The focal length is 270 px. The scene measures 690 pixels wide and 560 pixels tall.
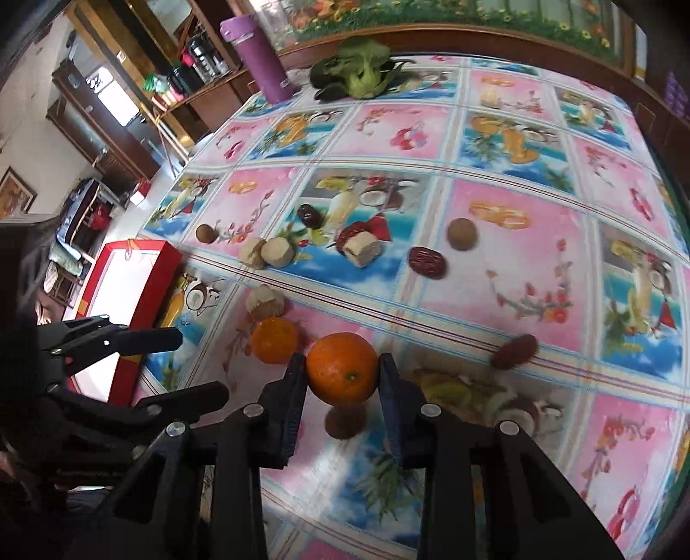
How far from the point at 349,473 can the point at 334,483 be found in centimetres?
1.2

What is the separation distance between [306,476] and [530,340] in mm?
164

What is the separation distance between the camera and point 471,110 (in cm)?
25.0

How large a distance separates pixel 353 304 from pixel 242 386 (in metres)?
0.106

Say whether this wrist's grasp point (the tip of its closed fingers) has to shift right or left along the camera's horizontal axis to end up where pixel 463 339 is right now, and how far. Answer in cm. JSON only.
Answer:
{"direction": "right", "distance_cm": 7.6}

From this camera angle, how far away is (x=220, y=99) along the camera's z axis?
44.41 inches

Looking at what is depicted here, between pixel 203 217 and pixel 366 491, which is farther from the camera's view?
pixel 203 217

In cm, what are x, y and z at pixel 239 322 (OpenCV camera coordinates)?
(-8.7, 2.7, 21.2)

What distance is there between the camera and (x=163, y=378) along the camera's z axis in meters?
0.209

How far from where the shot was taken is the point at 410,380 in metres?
0.154

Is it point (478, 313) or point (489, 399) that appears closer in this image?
point (489, 399)

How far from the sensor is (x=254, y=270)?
0.234 metres

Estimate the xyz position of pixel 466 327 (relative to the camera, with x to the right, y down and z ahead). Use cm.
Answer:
(8.0, 2.3, 15.7)

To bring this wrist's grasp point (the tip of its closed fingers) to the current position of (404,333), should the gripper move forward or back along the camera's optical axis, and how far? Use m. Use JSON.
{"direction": "forward", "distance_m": 0.040}

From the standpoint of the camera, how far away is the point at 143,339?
149 mm

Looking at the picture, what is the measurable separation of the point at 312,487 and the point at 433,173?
0.270 metres

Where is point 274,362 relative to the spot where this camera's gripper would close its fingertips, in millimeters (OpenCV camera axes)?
(-47, 12, 43)

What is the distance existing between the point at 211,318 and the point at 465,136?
1.047 ft

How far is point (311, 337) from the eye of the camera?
188 mm

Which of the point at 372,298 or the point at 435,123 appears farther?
the point at 435,123

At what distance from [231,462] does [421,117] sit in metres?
0.355

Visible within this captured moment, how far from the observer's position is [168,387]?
20.3cm

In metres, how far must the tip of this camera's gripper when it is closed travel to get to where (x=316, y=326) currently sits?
0.065

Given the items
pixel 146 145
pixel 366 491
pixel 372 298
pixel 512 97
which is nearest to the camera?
pixel 366 491

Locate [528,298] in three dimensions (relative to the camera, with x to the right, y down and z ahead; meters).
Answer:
(0.127, 0.005, 0.150)

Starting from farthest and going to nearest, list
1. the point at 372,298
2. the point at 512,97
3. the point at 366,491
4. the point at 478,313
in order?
the point at 512,97 > the point at 372,298 > the point at 478,313 > the point at 366,491

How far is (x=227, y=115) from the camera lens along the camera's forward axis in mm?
1247
